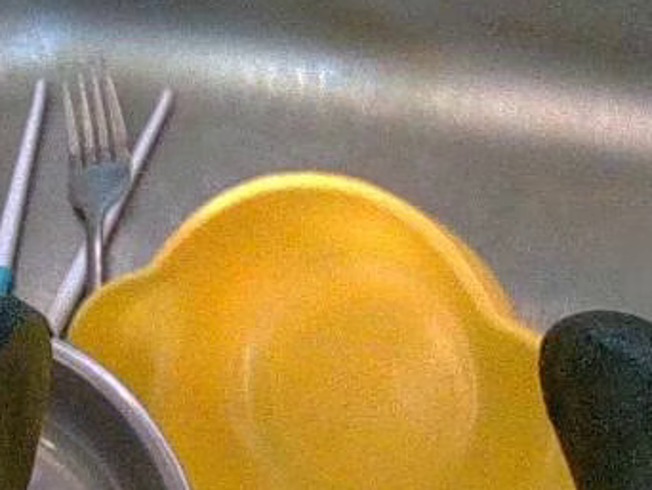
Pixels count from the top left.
Where along the depth axis is point (285, 351), counting from the camera? Roughly is fine. Say it as you would aloud.
twenty-one centimetres
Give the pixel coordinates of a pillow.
not in this picture
Is point (407, 361) out past 9.5 centimetres from the camera? (Y/N)
Y
